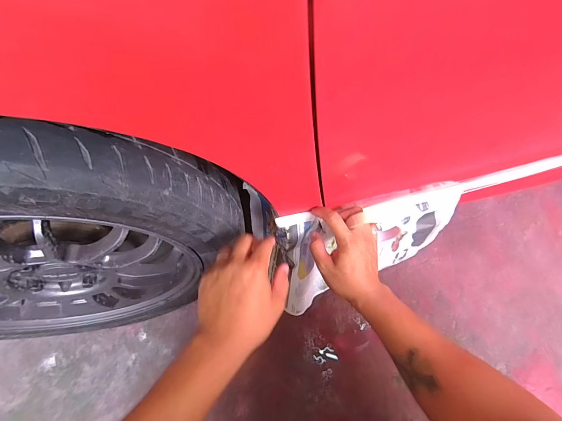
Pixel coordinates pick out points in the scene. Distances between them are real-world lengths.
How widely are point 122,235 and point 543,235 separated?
3.112ft

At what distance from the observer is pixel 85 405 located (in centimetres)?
62.4

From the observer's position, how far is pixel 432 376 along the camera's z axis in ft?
1.103

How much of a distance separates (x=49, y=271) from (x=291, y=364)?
48.6 cm

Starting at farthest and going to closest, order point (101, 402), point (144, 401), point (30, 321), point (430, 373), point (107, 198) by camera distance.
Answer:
1. point (101, 402)
2. point (30, 321)
3. point (430, 373)
4. point (107, 198)
5. point (144, 401)

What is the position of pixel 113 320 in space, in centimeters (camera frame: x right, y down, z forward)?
(-37.1, 24.4, 64.2)

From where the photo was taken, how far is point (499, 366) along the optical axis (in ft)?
1.987

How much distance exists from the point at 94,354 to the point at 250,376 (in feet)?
1.210

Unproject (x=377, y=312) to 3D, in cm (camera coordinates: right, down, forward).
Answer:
(13.1, 14.0, 39.6)

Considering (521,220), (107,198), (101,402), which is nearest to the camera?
(107,198)

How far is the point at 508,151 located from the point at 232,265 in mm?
1376

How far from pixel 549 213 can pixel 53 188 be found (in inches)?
41.16

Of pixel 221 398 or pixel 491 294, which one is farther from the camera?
pixel 491 294

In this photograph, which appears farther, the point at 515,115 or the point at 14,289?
the point at 515,115

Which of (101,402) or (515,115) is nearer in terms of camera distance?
(101,402)

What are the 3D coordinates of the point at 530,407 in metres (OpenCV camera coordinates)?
(0.245, 0.193, 0.284)

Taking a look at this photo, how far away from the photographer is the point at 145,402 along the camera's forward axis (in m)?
0.264

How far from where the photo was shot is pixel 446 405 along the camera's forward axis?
322mm

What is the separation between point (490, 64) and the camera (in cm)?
118.4

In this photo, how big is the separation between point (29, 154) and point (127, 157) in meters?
0.078

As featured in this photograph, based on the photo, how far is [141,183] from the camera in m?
0.310

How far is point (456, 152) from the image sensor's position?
139.5 cm

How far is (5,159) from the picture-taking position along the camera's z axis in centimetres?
24.8
